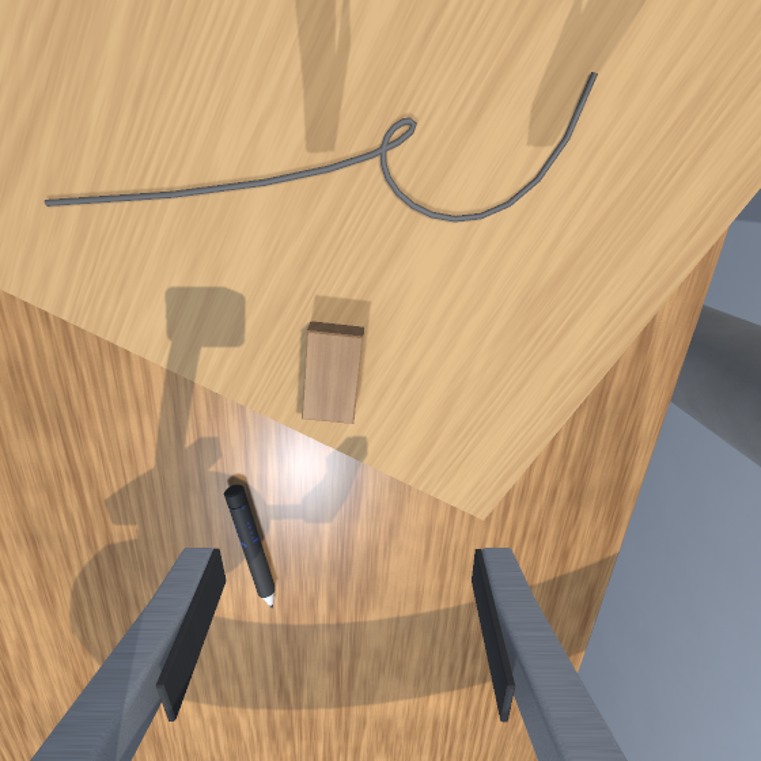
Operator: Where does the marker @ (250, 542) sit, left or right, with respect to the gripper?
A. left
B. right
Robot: A
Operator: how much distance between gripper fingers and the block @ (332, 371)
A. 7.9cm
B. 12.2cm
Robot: B
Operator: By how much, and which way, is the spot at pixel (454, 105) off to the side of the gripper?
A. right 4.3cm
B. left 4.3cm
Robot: A
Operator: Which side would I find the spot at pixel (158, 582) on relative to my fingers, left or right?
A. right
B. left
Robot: B
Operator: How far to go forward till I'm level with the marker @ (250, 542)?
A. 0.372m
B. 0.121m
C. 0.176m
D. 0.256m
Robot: B
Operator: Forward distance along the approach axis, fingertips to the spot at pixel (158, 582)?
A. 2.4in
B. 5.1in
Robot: B
